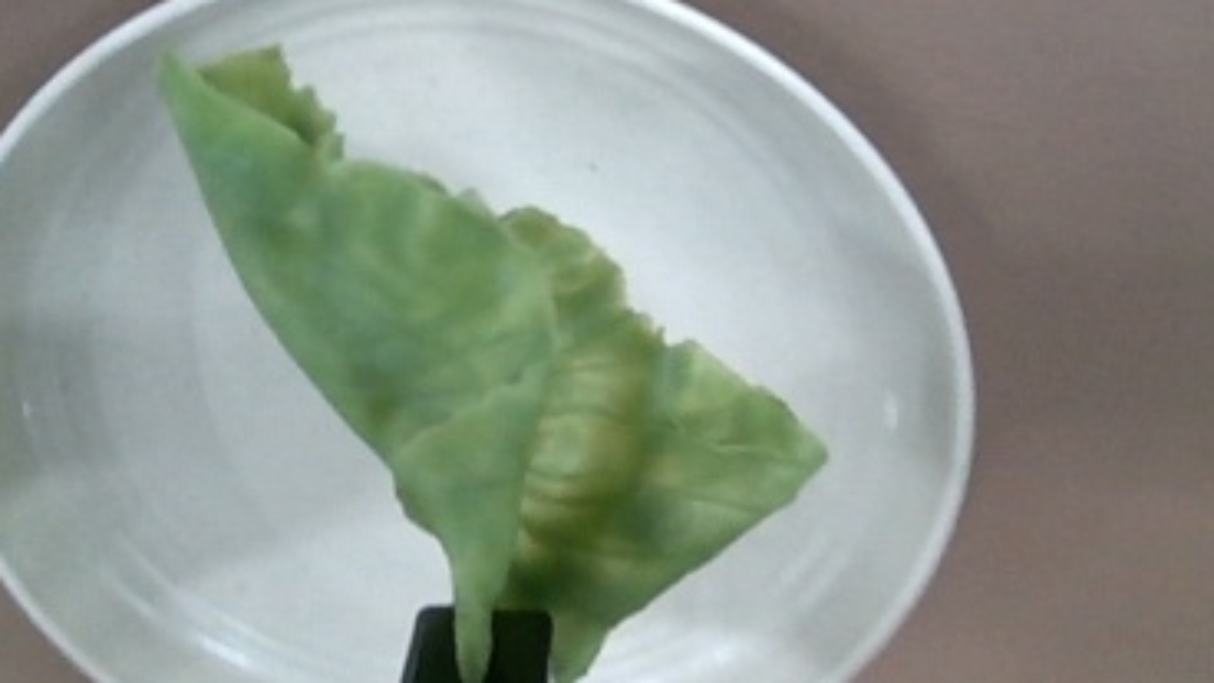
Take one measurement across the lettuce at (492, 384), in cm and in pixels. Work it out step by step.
Actual span ~ 8.4 cm
Edge pixels: (218, 59), (665, 588)
Span in the image = sqrt((665 - 218)**2 + (588 - 59)**2) = 693 px
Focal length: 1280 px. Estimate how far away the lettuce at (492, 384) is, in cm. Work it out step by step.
Depth = focal length * actual span / span in the image = 1280 * 8.4 / 693 = 15.5 cm
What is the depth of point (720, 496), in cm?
15.3
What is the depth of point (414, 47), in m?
0.218
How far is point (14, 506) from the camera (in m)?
0.252
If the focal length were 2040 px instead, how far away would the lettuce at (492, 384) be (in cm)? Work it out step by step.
Depth = focal length * actual span / span in the image = 2040 * 8.4 / 693 = 24.7 cm
